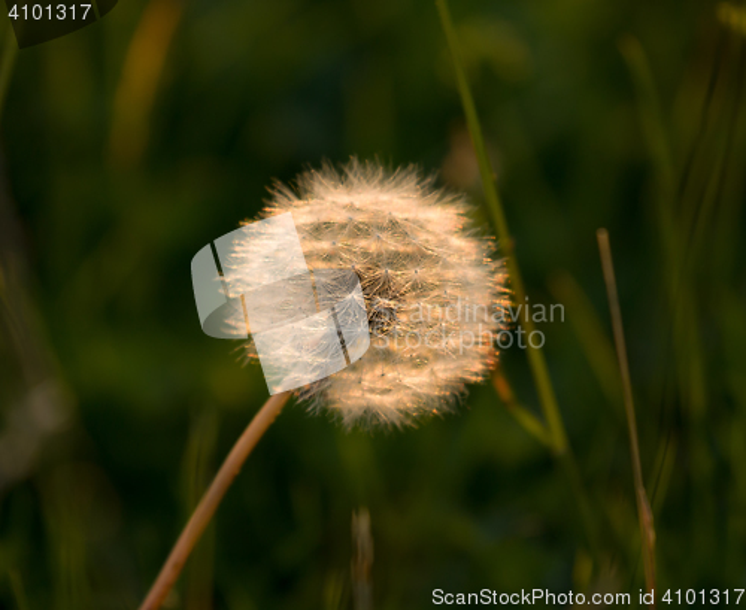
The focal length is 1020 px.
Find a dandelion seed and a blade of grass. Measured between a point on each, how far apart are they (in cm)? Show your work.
Dandelion seed: at (397, 288), depth ≈ 16.2 cm
Blade of grass: at (630, 416), depth ≈ 16.7 cm
Offset in the image plane ≈ 4.4 cm
Depth offset = 16.7 − 16.2 = 0.5 cm
Total distance = √(offset in the image plane² + depth offset²) = √(4.4² + 0.5²) = 4.4 cm
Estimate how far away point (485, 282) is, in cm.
16.9
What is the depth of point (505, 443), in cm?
24.9
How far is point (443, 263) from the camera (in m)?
0.167
